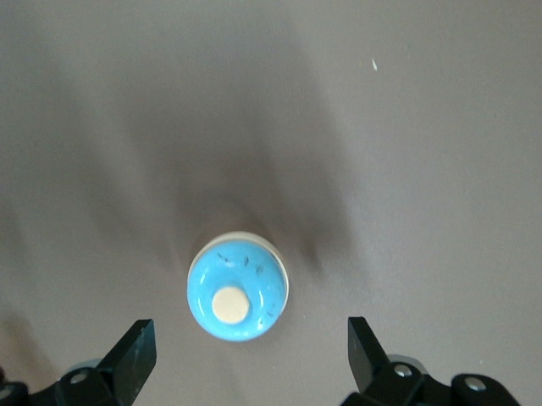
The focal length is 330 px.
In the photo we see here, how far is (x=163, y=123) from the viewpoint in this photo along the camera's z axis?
205 millimetres

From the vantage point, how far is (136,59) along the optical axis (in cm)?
20.2

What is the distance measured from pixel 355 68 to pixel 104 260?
202mm

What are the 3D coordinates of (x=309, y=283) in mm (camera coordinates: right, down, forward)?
(24, 51, 212)

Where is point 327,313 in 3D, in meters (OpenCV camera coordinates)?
(0.035, 0.071, 0.214)

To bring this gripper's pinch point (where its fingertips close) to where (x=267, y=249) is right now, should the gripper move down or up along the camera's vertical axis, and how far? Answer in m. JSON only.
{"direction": "up", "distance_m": 0.033}

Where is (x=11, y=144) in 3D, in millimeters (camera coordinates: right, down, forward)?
(-170, -39, 210)

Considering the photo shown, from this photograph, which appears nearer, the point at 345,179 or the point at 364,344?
the point at 364,344

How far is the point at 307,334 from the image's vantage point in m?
0.22

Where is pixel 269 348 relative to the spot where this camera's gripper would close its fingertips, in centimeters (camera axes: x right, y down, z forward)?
(0.9, 3.6, 5.4)

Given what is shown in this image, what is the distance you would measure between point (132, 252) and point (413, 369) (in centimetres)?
17.8

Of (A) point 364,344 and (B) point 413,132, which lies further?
(B) point 413,132

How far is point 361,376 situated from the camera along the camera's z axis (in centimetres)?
12.6

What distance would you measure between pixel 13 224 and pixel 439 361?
0.30 m

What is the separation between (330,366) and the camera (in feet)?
0.71

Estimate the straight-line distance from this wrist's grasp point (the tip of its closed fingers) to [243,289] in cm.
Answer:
1.9

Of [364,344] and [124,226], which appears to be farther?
[124,226]

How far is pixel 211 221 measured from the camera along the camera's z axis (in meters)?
0.21

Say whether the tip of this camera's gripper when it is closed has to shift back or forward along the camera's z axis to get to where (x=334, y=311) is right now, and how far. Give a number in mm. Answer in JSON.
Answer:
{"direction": "forward", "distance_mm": 50}

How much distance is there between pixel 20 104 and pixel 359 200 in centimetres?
22.4

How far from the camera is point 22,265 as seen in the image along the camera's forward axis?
21.9 cm

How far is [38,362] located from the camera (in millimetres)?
225

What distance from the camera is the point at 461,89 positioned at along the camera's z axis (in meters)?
0.20

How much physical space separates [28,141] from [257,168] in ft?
0.49

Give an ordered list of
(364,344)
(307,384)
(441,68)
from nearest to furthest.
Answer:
(364,344)
(441,68)
(307,384)

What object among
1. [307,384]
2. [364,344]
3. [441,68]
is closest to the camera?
[364,344]

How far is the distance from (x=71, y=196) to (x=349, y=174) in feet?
0.59
